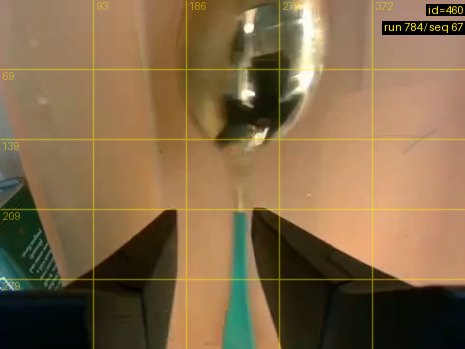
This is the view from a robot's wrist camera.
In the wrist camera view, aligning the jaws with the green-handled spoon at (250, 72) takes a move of 0.01 m to the right and 0.05 m up.
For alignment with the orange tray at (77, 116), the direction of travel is left.
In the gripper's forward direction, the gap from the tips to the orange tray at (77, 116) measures 0.03 m.
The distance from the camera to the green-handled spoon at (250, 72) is 0.09 m.
